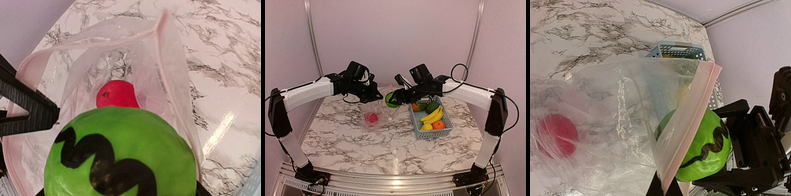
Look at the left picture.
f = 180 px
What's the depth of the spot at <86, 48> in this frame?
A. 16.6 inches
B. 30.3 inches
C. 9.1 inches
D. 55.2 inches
A
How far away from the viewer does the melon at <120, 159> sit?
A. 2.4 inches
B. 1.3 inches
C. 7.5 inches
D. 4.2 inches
A
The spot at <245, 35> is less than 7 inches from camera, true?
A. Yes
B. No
B
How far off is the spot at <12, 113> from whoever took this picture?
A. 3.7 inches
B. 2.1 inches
A
